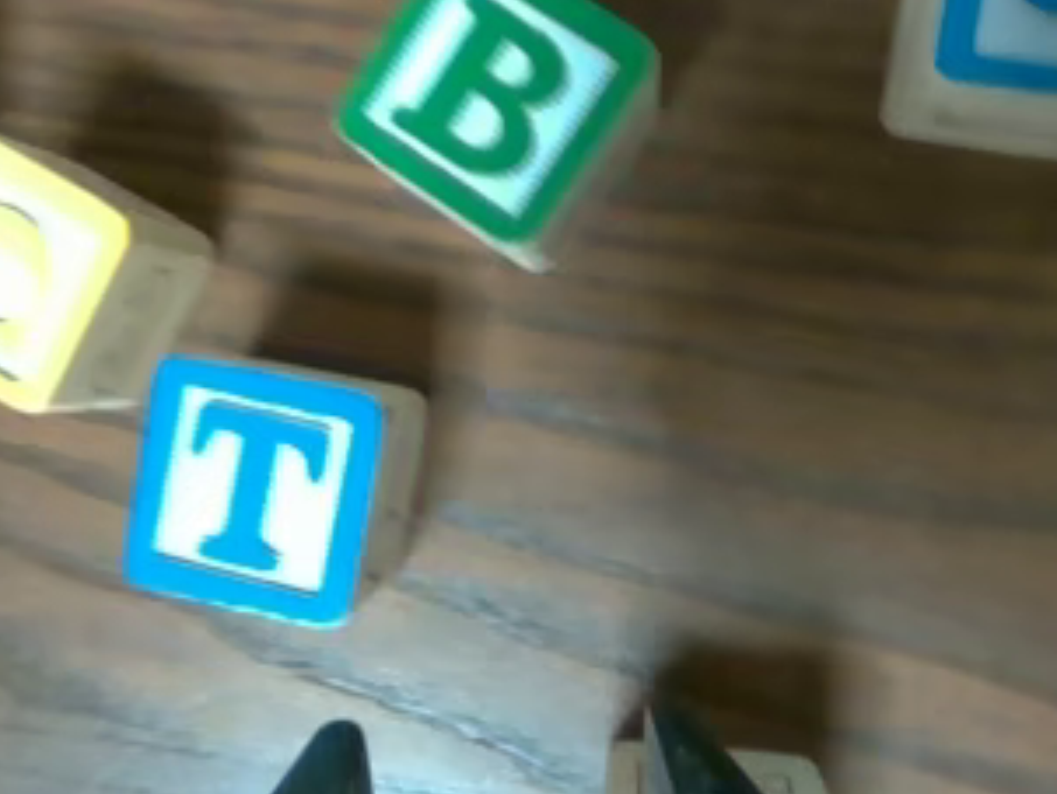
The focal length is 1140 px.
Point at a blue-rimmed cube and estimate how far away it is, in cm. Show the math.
Location: (271, 512)
Endpoints: (255, 613), (296, 368)
Span in the image = sqrt((296 - 255)^2 + (613 - 368)^2) = 248 px
Actual span: about 3.1 cm
Distance from the camera = focal length * actual span / span in the image = 1140 * 3.1 / 248 = 14.2 cm
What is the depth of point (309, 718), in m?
0.174
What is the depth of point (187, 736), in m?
0.177
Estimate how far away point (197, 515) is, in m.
0.144
